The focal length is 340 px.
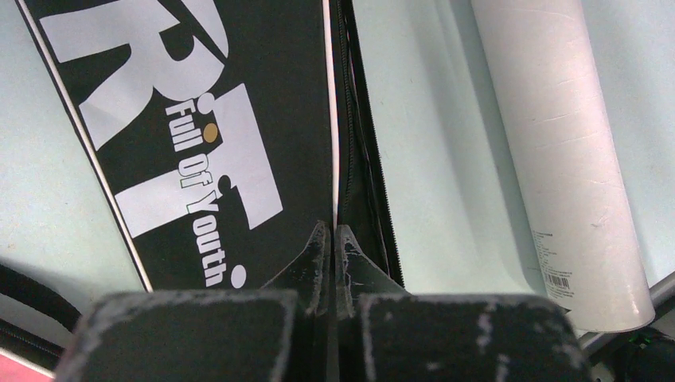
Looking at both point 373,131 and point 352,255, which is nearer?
point 352,255

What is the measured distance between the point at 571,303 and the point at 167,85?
32.5 centimetres

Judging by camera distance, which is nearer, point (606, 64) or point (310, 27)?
point (310, 27)

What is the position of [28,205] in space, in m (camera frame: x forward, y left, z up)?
(0.218, 0.200, -0.009)

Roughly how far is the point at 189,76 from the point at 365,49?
128mm

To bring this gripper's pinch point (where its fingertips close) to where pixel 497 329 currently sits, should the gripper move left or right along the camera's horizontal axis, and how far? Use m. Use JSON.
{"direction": "right", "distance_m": 0.017}

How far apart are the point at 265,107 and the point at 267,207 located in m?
0.069

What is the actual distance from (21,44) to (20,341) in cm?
18.4

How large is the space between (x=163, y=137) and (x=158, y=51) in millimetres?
56

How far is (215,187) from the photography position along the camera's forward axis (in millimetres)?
233

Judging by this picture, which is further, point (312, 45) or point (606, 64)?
point (606, 64)

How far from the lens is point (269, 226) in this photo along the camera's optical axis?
9.39 inches

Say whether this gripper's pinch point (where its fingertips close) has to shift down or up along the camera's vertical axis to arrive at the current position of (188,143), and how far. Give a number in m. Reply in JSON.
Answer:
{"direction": "up", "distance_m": 0.050}

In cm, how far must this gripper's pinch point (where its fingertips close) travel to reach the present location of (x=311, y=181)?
9.6

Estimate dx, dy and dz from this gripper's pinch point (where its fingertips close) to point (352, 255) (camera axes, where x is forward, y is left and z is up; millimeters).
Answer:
(-45, -6, -2)

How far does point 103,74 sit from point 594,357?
445 mm

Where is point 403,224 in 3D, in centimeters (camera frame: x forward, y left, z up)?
(26.8, -5.0, -2.5)

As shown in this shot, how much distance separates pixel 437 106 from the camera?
27.1cm

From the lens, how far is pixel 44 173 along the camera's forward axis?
219 millimetres

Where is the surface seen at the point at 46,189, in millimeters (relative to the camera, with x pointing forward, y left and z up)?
(219, 190, 1)

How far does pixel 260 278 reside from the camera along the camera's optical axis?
23.6 cm

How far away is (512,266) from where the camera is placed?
288mm

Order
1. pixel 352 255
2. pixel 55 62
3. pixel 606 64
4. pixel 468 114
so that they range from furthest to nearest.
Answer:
pixel 606 64, pixel 468 114, pixel 55 62, pixel 352 255

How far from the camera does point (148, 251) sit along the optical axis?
22.8cm

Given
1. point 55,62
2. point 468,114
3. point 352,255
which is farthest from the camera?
point 468,114

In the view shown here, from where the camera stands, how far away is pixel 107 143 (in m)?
0.221

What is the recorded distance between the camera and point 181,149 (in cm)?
22.8
